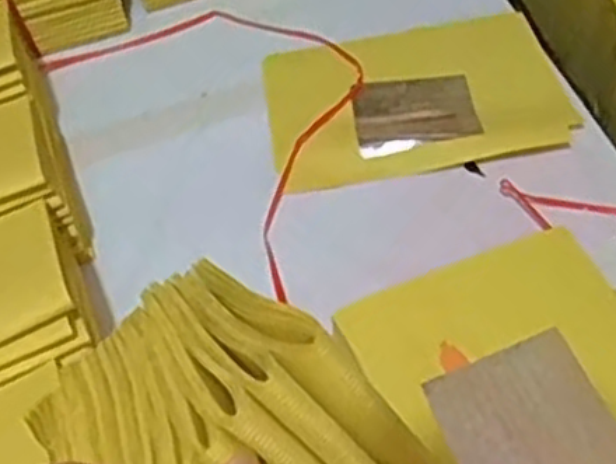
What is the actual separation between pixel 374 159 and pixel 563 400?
11.04 inches

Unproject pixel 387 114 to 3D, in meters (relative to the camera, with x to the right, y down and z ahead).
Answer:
(0.065, -0.097, 0.740)

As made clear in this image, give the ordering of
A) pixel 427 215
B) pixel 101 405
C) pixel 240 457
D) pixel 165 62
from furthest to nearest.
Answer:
pixel 165 62 > pixel 427 215 > pixel 101 405 > pixel 240 457

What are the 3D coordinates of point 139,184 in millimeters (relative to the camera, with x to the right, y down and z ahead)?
(-134, -39, 745)

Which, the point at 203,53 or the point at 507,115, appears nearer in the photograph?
the point at 507,115

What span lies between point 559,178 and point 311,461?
0.45 metres

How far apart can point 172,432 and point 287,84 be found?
51.1 cm

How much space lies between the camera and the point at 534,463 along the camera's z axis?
1.570 feet

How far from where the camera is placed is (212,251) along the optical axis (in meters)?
0.74

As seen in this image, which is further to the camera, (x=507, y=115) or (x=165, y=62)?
(x=165, y=62)

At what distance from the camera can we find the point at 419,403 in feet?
1.66

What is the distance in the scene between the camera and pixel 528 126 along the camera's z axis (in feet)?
2.37

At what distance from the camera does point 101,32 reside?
832 mm

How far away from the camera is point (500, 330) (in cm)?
52.8

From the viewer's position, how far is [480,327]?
0.53 m

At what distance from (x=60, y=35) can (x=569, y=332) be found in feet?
1.74

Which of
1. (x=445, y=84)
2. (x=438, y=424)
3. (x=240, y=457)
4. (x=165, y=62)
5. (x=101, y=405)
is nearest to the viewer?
(x=240, y=457)

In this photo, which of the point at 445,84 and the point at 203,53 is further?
the point at 203,53

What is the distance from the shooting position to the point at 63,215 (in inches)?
25.51

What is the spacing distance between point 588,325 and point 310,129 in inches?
11.85

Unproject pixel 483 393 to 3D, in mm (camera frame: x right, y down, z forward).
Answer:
(99, 90, 506)

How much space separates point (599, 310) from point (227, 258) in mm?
321

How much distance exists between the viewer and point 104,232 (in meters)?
0.73
